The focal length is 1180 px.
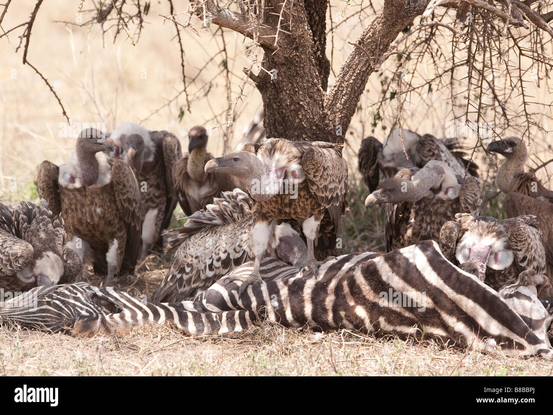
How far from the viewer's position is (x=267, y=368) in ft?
19.7

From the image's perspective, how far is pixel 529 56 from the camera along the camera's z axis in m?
9.50

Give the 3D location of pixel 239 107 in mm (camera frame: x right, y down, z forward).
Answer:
(-734, -1991, 23405)

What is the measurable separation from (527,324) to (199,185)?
6.13m

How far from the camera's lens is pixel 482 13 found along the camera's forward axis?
10128 mm

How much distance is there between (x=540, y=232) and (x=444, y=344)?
3.23m

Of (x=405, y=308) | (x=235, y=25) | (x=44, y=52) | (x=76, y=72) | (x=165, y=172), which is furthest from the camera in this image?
(x=44, y=52)

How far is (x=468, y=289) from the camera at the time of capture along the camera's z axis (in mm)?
6529

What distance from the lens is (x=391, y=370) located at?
599cm

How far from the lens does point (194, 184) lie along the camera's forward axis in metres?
12.4

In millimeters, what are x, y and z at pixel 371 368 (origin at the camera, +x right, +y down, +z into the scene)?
(498, 838, 6130)

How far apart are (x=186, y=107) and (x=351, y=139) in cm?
569

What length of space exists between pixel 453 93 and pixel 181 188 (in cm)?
557

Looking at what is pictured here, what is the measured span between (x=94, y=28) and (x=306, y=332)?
18781mm

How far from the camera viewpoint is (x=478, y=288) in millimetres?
6514

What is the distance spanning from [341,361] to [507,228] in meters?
2.97

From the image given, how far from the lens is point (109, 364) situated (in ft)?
20.0

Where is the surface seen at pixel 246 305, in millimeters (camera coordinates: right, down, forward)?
(-195, 638, 7672)

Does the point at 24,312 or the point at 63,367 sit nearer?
the point at 63,367

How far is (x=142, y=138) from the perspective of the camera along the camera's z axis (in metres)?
13.2

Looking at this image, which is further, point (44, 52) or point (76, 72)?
point (44, 52)
